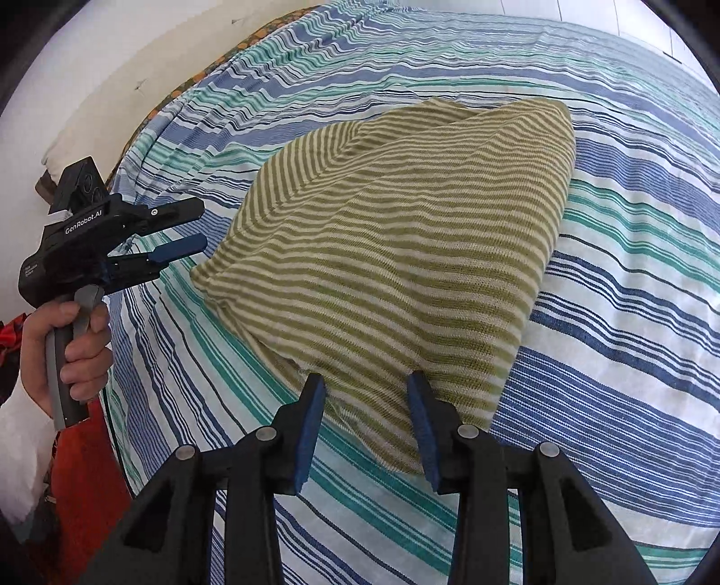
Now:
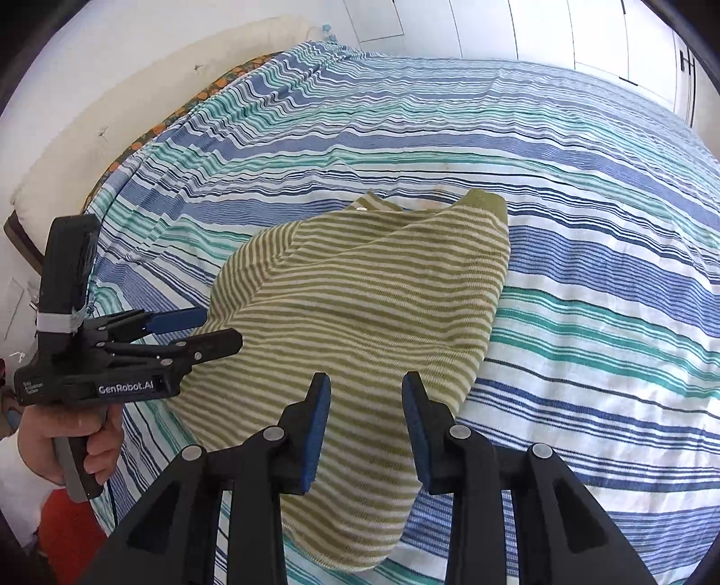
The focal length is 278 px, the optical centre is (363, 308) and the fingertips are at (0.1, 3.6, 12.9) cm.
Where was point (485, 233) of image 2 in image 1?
[553, 117]
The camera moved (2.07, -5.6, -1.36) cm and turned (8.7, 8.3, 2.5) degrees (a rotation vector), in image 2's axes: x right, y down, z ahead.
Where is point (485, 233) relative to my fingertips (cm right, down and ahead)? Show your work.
Same point in image 1: (553, 117)
Lens distortion: too large to triangulate
Depth by eye: about 18.7 cm
Right of the camera: about 9.1 cm
Down from the camera: about -5.5 cm
Offset = (right, down, depth) - fingertips = (9.1, -5.5, 18.7) - (0.1, 3.6, 12.9) = (9.0, -9.1, 5.8) cm
Would closing now pinch that exact spot? no
